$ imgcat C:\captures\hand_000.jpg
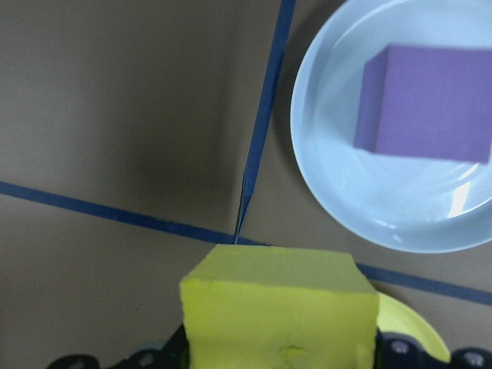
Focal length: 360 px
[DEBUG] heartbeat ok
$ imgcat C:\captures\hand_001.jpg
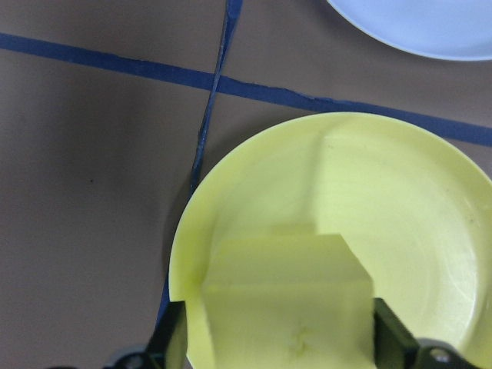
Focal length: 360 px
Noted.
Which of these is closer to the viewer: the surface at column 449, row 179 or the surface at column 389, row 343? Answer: the surface at column 389, row 343
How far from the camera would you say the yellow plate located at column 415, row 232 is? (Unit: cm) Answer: That's 20.0 cm.
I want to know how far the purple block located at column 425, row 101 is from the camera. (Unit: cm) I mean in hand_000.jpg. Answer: Close to 18.8 cm.
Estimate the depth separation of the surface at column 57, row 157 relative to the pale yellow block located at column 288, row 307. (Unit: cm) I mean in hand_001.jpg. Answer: Just about 9.2 cm.
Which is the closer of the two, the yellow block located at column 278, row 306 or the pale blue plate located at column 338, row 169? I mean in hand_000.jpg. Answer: The yellow block.
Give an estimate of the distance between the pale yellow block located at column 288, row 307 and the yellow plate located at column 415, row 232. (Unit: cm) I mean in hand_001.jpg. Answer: It comes to 10.1 cm.
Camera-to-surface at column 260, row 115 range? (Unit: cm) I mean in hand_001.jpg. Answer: It's 21.3 cm away.
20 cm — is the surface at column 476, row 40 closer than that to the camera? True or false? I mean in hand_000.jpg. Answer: false
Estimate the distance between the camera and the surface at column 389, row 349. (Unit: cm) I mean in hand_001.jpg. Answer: 13.3 cm from the camera.
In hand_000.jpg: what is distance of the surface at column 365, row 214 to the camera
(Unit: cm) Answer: The camera is 26.4 cm from the surface at column 365, row 214.
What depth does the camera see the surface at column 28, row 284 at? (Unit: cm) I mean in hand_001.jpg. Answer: I'd estimate 23.8 cm.
